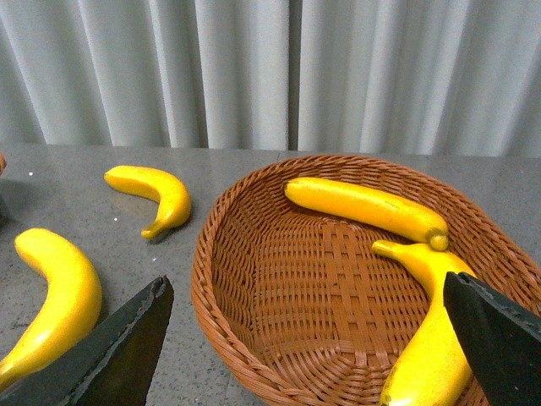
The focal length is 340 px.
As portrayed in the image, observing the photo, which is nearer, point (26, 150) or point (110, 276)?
point (110, 276)

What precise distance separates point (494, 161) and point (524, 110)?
97 mm

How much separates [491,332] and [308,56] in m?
0.555

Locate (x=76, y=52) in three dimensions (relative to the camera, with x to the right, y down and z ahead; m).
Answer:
(-0.357, -0.284, 0.613)

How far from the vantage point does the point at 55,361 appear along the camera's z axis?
0.067 meters

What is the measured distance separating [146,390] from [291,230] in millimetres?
304

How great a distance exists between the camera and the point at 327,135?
2.124 ft

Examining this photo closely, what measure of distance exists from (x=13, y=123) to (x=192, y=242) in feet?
1.833

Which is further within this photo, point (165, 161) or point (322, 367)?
point (165, 161)

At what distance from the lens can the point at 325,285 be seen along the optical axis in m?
0.310

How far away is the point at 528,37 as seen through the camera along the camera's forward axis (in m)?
0.520

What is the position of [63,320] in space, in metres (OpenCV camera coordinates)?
(-0.148, 0.081, 0.238)

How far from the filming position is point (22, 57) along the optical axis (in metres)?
0.588

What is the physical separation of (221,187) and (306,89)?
0.239 m

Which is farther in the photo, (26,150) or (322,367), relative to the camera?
(26,150)

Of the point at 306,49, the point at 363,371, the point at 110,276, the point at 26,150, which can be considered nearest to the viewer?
the point at 363,371

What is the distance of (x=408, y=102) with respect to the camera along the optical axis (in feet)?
1.987

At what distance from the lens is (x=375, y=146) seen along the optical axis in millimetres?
634

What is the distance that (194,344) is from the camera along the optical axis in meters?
0.266

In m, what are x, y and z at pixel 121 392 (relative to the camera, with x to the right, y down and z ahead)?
(-0.033, 0.041, 0.073)

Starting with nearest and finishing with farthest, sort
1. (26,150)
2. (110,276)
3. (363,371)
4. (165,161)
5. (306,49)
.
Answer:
(363,371) < (110,276) < (306,49) < (165,161) < (26,150)

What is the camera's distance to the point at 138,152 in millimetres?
628

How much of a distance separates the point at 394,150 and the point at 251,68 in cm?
30.9
